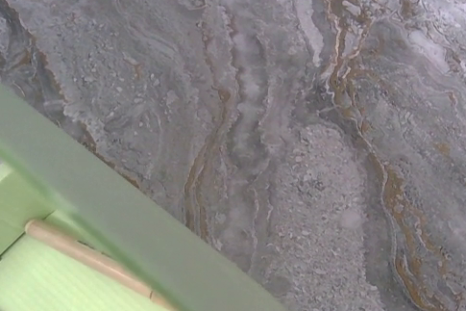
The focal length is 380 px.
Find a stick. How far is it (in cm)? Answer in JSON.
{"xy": [41, 231], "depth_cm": 20.0}
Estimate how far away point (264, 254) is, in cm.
20.7
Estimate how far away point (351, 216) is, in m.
0.214
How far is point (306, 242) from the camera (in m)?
0.209
